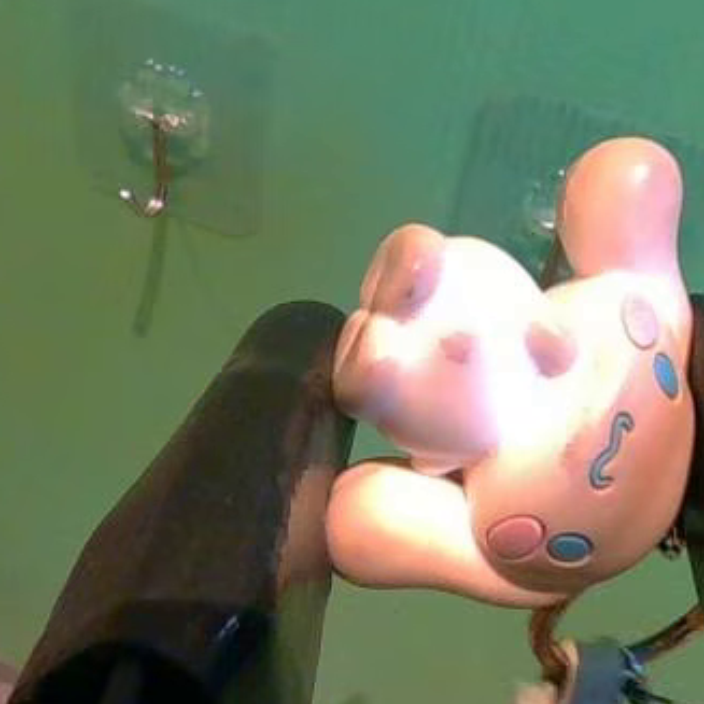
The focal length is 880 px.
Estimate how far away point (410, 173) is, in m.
0.210
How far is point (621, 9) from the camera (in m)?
0.177
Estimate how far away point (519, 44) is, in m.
0.187
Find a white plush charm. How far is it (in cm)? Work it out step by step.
Location: (537, 407)
Opposite edges: (334, 372), (685, 372)
Size in pixels = 685 − 334 = 351 px
Actual size ≈ 3.5 cm
Depth = focal length × actual size ÷ size in pixels = 880 × 3.5 ÷ 351 = 8.8 cm
